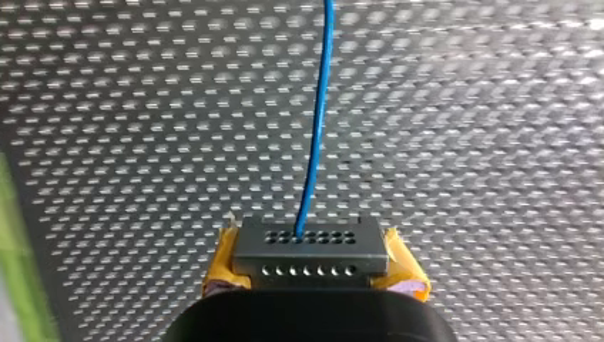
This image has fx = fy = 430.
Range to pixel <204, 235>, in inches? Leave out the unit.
16.5
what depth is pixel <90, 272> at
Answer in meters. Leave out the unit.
0.447
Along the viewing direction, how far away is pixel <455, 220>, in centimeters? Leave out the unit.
39.8
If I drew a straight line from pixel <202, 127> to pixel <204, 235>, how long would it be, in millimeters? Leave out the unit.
112
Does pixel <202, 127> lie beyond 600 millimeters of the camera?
No.
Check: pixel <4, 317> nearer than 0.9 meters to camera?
Yes.
